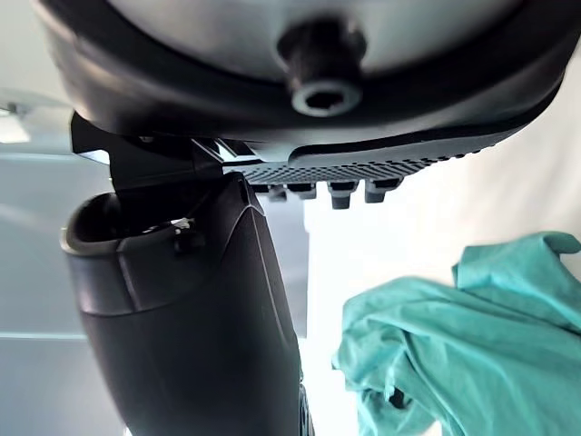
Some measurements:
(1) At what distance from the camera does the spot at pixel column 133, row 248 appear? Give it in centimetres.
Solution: It's 4.8 cm away.
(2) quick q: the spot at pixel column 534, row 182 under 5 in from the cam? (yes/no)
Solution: No.
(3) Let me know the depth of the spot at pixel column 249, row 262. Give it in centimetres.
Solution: Close to 6.5 cm.
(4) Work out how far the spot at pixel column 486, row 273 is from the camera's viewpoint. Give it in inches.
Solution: 8.4 in, roughly.
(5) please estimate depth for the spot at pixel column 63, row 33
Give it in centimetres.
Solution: Approximately 4.2 cm.
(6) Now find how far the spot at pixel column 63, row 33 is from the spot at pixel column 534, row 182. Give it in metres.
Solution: It's about 0.270 m.
